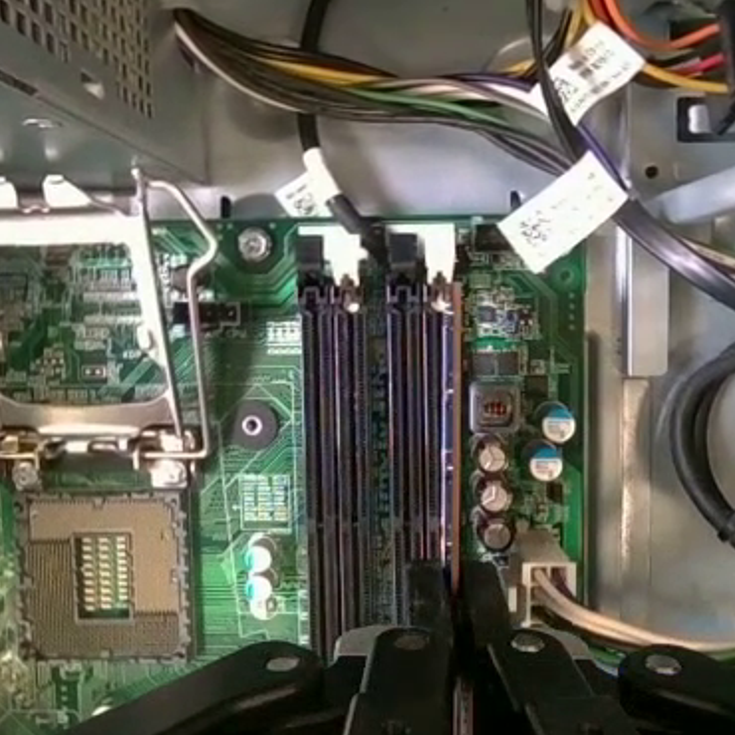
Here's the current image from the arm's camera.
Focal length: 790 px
### To drag the CPU socket away from the centre of the photo, which way should it be pulled, left or right?
left

### After a horizontal flip of the picture, which one should I tell a viewer is the rightmost, the CPU socket or the ram?
the CPU socket

